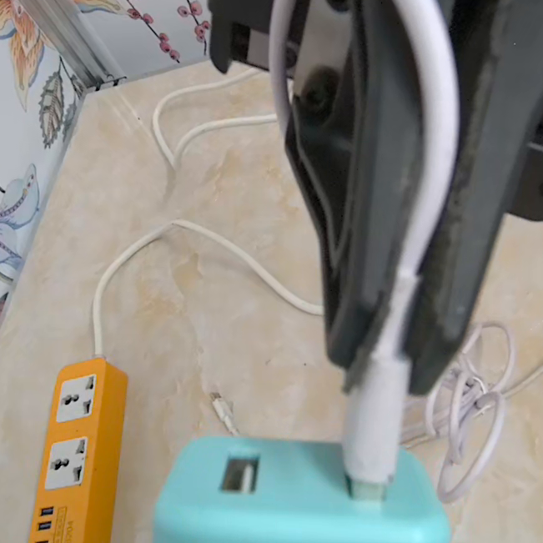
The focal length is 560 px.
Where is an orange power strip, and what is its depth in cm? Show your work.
Position in the image: (77, 486)
Edge pixels: (42, 468), (117, 480)
Apparent size = sqrt((117 - 42)^2 + (480 - 468)^2) = 76 px
Physical size: about 5.8 cm
Distance from the camera = focal length * physical size / apparent size = 560 * 5.8 / 76 = 42.7 cm
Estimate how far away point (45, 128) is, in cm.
71.5
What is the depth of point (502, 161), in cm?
8.0
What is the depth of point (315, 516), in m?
0.072
